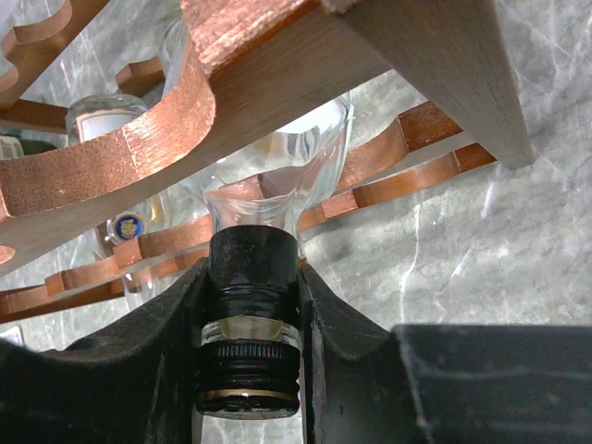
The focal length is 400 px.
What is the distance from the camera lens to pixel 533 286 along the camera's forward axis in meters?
0.266

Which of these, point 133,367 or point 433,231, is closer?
point 133,367

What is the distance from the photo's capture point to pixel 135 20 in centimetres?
45.5

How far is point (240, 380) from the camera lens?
0.354 feet

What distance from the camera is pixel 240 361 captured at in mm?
110

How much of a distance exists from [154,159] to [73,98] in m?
0.530

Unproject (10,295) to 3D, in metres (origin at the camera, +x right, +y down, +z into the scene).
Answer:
(-0.245, 0.063, 0.327)

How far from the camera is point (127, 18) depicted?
1.514ft

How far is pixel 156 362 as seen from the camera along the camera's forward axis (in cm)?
7.4

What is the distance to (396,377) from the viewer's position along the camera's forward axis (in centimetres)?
4.1

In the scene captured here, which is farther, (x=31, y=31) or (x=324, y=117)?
(x=31, y=31)

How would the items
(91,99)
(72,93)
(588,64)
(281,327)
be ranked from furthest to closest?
(72,93)
(91,99)
(588,64)
(281,327)

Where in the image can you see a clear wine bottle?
(280, 170)

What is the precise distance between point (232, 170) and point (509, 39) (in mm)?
231

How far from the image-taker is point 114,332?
78 mm

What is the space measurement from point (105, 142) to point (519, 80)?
0.260 m

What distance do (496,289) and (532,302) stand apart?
21 millimetres

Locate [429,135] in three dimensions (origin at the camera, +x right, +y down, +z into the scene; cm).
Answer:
(5.5, -3.6, 16.9)
